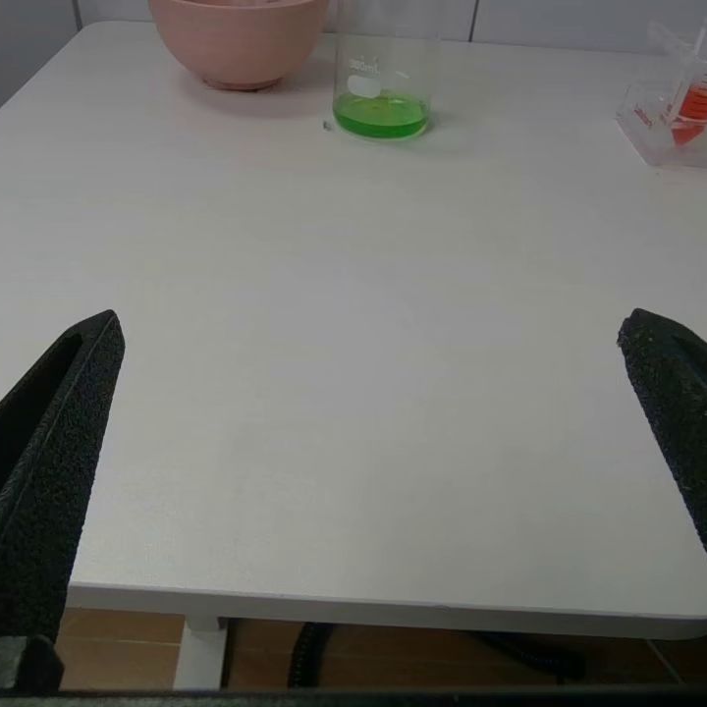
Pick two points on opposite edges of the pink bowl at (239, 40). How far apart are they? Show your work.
Real size ≈ 11.8 cm
Edge pixels: (166, 45), (314, 45)
Size in the image = 314 - 166 = 148 px
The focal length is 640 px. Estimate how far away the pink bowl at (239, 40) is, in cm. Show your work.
Distance from the camera = focal length · real size / size in the image = 640 · 11.8 / 148 = 51.0 cm
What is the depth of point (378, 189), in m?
0.419
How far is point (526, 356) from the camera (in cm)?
31.0
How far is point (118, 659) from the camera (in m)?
0.691
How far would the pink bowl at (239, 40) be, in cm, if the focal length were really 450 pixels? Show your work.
Distance from the camera = focal length · real size / size in the image = 450 · 11.8 / 148 = 35.9 cm
